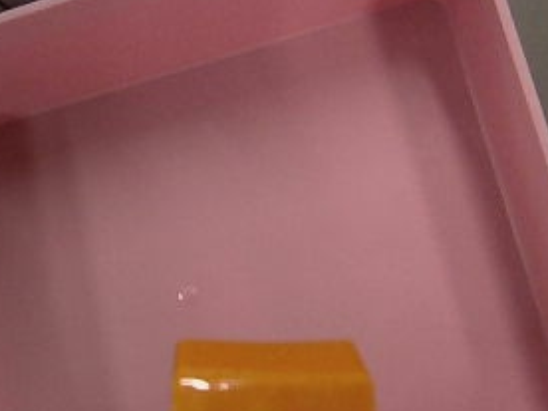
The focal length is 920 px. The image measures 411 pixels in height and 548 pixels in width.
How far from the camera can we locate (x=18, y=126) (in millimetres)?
464

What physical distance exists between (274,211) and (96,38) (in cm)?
11.6

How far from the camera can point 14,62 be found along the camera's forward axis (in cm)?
40.2

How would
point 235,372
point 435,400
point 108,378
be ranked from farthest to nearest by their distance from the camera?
point 108,378 → point 435,400 → point 235,372

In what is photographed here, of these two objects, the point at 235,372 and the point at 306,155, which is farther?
the point at 306,155

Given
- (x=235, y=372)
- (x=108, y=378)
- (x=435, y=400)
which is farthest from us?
(x=108, y=378)

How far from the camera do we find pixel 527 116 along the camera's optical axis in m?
0.329

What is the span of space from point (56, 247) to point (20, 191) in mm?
35

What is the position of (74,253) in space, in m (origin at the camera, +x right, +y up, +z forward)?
(-0.098, -0.024, 0.449)

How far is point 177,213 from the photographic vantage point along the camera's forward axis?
0.443 m

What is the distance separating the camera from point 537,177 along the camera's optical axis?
34.4 cm

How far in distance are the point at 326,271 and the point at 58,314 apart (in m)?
0.133

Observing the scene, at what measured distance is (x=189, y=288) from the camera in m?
0.437

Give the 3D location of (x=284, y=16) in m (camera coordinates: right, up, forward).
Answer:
(0.005, 0.087, 0.421)

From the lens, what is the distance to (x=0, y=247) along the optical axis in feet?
1.499

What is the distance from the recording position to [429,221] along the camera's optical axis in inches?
16.57

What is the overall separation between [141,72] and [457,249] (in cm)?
17.1

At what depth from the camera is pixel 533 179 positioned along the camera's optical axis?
0.349m

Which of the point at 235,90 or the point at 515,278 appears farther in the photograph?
the point at 235,90

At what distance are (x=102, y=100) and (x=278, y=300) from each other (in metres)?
0.135

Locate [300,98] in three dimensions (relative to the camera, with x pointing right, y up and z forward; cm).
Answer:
(1.3, 5.1, 43.9)

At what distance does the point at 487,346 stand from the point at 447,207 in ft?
0.204
